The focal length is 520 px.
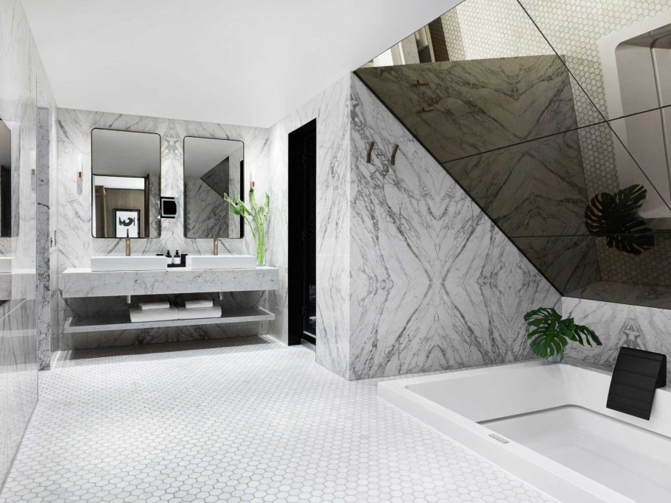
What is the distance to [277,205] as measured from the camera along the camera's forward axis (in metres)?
4.84

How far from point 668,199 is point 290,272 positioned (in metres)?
2.89

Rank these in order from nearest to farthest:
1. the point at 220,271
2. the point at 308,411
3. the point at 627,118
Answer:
1. the point at 627,118
2. the point at 308,411
3. the point at 220,271

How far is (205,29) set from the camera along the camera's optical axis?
9.23 ft

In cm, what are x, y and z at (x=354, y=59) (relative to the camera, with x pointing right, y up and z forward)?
(12, 121, 327)

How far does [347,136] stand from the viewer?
3.50 metres

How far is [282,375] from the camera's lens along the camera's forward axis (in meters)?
3.65

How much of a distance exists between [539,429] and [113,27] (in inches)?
133

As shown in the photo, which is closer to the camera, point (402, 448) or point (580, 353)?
point (402, 448)

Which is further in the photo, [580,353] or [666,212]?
[580,353]

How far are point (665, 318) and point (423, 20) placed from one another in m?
2.42

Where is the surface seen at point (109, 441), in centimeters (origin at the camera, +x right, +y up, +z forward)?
(-108, -91, 246)

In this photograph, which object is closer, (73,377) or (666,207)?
(666,207)

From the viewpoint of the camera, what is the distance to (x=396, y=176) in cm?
362

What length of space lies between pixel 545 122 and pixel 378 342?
175 centimetres

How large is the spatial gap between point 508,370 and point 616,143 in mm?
1485

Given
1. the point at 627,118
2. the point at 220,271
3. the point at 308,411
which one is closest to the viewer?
the point at 627,118

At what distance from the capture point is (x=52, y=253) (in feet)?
12.9

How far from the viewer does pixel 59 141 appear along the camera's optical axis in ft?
14.3

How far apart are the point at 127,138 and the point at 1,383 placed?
122 inches

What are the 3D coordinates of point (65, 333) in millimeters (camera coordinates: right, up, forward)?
(-2202, -666, 4190)

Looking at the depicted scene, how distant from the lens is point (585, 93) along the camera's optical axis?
237cm

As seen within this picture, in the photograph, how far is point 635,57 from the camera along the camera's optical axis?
207cm
